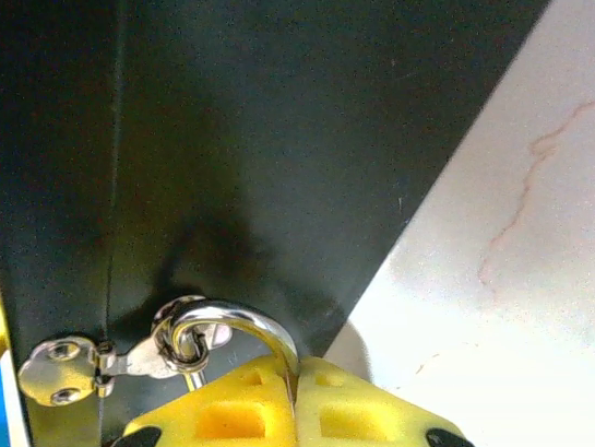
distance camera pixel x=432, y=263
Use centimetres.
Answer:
10.1
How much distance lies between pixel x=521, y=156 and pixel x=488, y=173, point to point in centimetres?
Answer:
0.7
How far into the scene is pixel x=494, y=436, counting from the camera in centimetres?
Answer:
9.3
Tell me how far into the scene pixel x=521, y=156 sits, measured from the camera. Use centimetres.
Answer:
8.1
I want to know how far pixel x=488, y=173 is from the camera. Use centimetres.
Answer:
8.7
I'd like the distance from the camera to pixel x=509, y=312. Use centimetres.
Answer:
8.7
